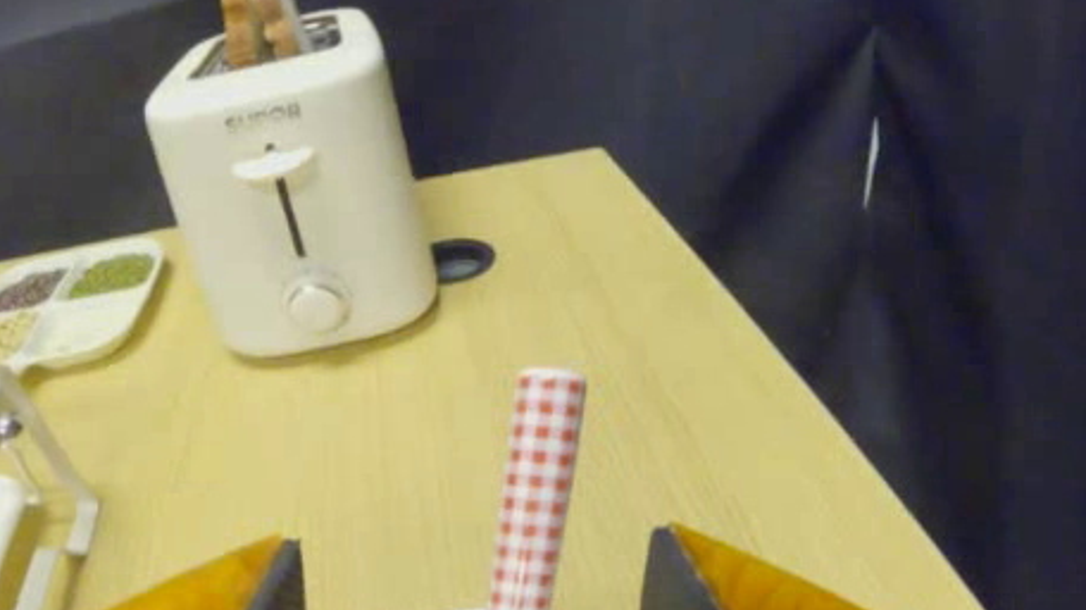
(1) Would turning the camera right swing it toward or away from the white toaster?
Solution: away from
(2) With pixel x increasing to the right, is the image centre's x minus the white toaster's x-coordinate negative or positive?
Solution: positive
